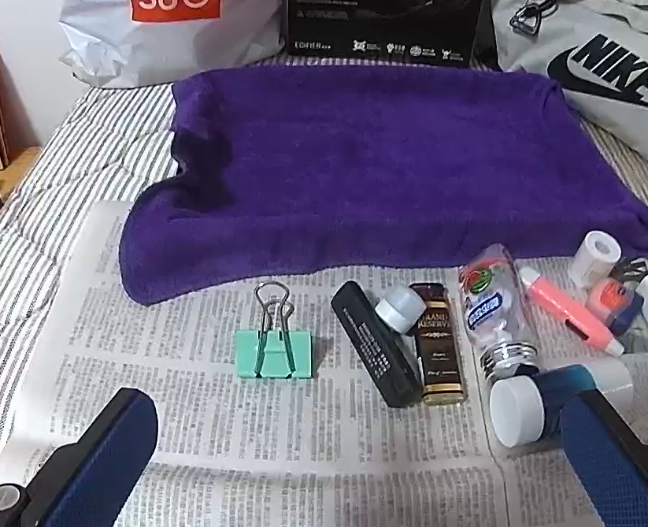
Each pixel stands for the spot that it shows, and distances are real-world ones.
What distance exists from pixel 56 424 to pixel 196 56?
0.364 meters

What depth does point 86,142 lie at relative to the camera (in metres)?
0.408

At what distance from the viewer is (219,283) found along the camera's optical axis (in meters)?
0.302

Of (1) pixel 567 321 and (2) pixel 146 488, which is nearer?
(2) pixel 146 488

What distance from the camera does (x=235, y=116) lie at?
408 mm

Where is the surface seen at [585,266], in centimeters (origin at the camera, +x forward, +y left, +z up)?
(29.3, -17.6, -0.3)

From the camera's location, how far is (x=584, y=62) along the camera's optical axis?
40.0 cm

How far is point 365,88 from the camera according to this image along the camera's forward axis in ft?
1.405

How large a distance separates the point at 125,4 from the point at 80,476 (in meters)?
0.446

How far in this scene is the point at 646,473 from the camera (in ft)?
0.222

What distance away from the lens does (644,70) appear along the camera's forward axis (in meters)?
0.357

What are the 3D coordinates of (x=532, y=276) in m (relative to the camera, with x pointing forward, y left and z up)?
(0.295, -0.136, -0.009)

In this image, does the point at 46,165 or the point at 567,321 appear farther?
the point at 46,165

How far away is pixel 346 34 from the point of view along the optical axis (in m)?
0.486

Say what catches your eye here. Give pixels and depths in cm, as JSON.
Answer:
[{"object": "towel", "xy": [385, 173], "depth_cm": 36.9}, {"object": "binder clip", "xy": [274, 354], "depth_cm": 25.9}]

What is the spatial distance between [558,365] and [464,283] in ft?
0.257

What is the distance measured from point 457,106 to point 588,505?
0.362 meters

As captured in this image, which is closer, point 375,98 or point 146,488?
point 146,488
